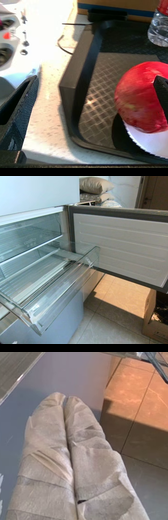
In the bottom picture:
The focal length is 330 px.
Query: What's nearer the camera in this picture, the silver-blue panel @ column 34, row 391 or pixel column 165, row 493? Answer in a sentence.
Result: It's the silver-blue panel @ column 34, row 391.
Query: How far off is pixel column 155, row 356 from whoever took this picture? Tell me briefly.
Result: Around 29.0 centimeters.
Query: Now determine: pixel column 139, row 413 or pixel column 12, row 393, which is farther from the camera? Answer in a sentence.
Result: Pixel column 139, row 413 lies farther out.
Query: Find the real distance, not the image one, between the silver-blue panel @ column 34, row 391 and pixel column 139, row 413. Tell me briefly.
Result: Approximately 113.4 centimeters.
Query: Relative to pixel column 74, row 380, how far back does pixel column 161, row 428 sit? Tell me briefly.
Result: Around 86.1 centimeters, I think.
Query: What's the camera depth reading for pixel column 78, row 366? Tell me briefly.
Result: Roughly 61.2 centimeters.
